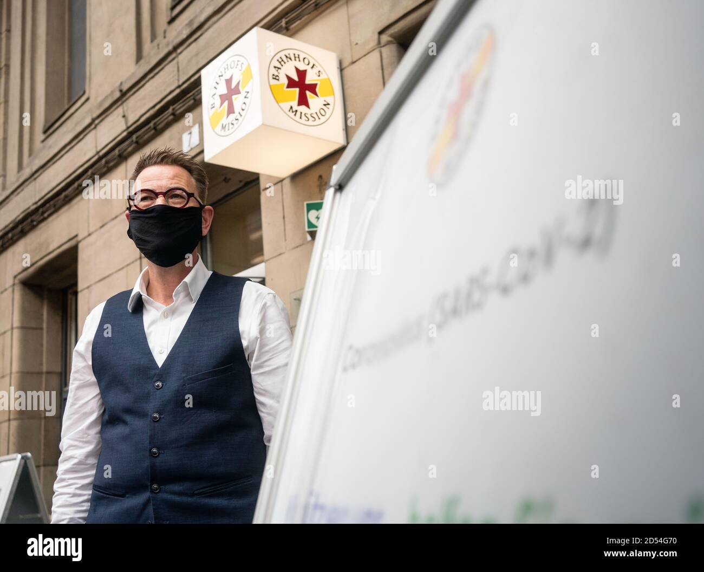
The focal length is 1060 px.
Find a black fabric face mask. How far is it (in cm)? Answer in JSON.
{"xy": [166, 232], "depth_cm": 222.1}
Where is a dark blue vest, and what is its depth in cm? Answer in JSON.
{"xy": [176, 417], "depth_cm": 194.0}
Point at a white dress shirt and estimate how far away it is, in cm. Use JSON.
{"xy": [161, 340], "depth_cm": 204.7}
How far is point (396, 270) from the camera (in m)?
1.32
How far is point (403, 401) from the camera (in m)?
1.26
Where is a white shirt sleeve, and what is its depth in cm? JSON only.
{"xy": [79, 433], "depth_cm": 211.3}
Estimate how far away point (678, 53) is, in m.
1.11
